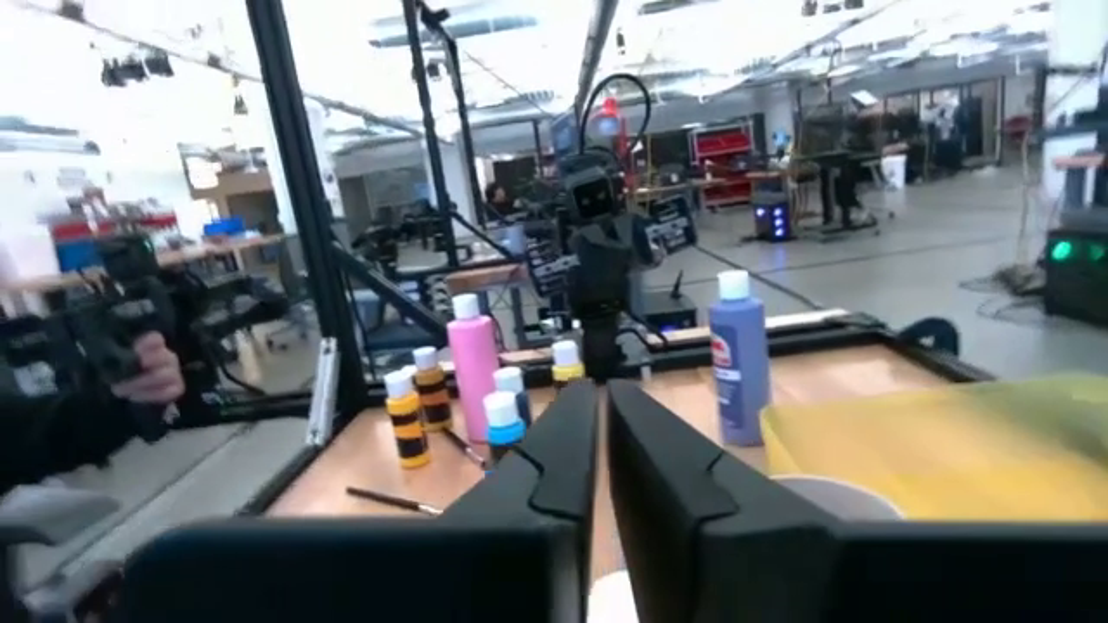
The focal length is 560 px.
**Question:** Can the hand, opened 10 centimeters, get around the blue bottle located at (736, 314)?
(A) Yes (B) No
**Answer:** A

**Question:** wondering how long the blue bottle located at (736, 314) is
(A) 32.9 centimeters (B) 16.6 centimeters (C) 8.3 centimeters
**Answer:** B

**Question:** So how far away from us is the white cap located at (733, 277) in this picture?
(A) 81.6 centimeters (B) 51.8 centimeters
**Answer:** B

